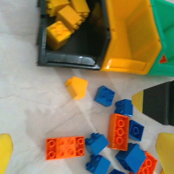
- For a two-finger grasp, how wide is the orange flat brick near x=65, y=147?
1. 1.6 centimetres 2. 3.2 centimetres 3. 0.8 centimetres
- 2
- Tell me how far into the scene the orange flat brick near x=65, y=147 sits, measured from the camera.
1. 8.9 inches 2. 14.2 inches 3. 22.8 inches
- 1
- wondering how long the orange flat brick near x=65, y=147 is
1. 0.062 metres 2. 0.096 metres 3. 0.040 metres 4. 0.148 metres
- 1
